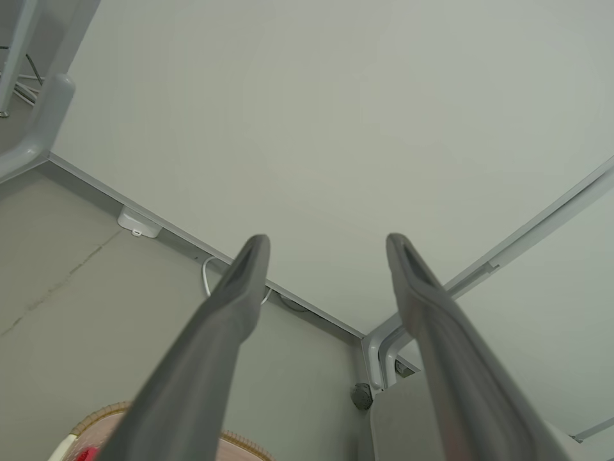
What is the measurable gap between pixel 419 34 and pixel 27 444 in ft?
2.84

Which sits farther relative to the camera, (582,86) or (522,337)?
(522,337)

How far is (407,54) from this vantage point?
1.823ft

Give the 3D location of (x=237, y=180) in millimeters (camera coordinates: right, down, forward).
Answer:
(-150, -111, 707)

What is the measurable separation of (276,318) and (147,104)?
603 mm

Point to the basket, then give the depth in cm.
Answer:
[97,415], 36.6 cm

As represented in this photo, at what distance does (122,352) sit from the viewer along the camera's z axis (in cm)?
59.3

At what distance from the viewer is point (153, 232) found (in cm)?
80.5

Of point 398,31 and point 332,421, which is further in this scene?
point 332,421

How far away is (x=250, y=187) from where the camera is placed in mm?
716

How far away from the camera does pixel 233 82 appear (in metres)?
0.60

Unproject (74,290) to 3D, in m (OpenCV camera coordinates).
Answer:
(-0.427, 0.110, 0.613)

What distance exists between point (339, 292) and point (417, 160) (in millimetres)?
420

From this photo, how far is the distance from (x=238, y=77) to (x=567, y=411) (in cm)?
169.1

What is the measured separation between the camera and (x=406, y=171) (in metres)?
0.68

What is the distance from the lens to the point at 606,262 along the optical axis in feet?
2.56

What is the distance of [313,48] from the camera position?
1.841 ft

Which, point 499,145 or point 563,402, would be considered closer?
point 499,145
